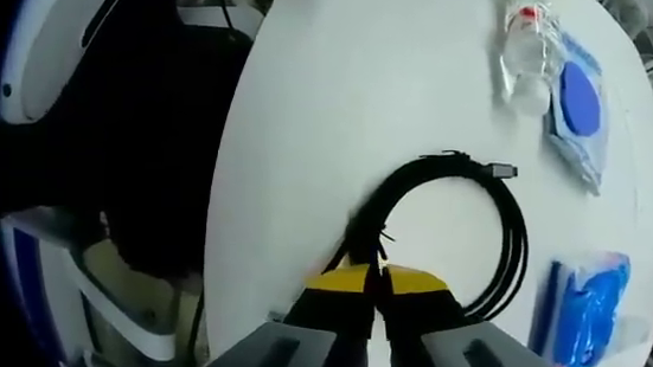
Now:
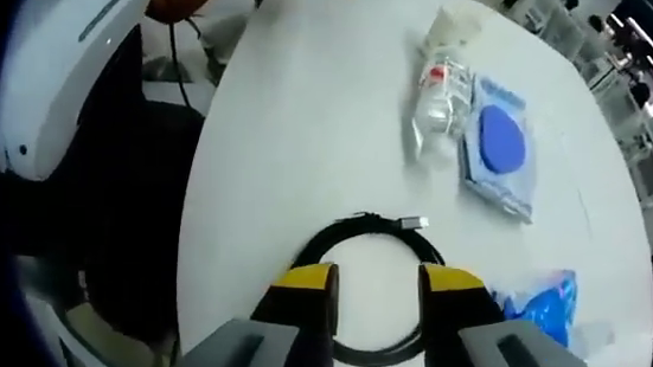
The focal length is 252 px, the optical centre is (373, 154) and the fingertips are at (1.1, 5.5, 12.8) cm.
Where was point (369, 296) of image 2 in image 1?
[443, 252]
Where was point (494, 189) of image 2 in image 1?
[576, 149]
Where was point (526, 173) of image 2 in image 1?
[600, 141]
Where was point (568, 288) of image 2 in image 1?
[624, 273]
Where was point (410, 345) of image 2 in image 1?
[484, 305]
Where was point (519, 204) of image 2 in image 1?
[593, 171]
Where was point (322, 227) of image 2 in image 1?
[401, 164]
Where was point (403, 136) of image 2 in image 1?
[492, 77]
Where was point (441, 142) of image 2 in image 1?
[539, 85]
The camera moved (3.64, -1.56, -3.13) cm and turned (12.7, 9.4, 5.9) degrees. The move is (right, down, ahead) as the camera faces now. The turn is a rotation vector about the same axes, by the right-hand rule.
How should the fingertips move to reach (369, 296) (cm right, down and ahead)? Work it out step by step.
Match in image 1: (443, 252)
Lens distortion: too large to triangulate
Depth ≈ 17.7 cm
Right of the camera ≈ -0.3 cm
Down from the camera ≈ 11.3 cm
Offset = (right, down, depth) − fingertips = (-0.3, 11.3, 17.7) − (1.1, 5.5, 12.8) = (-1.4, 5.8, 4.9) cm
Between the fingers? no
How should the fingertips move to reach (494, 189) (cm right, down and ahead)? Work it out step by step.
Match in image 1: (576, 149)
Lens distortion: too large to triangulate
Depth ≈ 24.4 cm
Right of the camera ≈ 12.8 cm
Down from the camera ≈ 3.7 cm
Offset = (right, down, depth) − fingertips = (12.8, 3.7, 24.4) − (1.1, 5.5, 12.8) = (11.7, -1.8, 11.6) cm
Between the fingers? no
